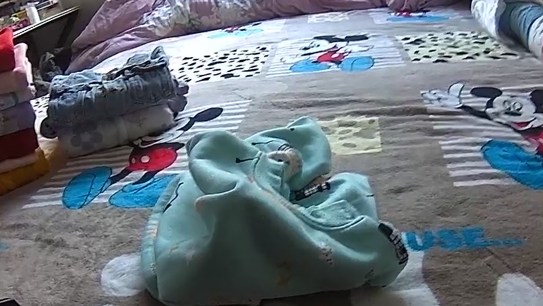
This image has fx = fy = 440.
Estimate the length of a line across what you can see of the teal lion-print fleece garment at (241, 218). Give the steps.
Real size ~ 24.7 cm
Edges: (143, 237), (371, 194)
Size in the image = sqrt((371 - 143)**2 + (237 - 194)**2) = 232 px
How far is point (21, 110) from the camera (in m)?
0.649
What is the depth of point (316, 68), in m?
0.920
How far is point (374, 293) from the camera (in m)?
0.370
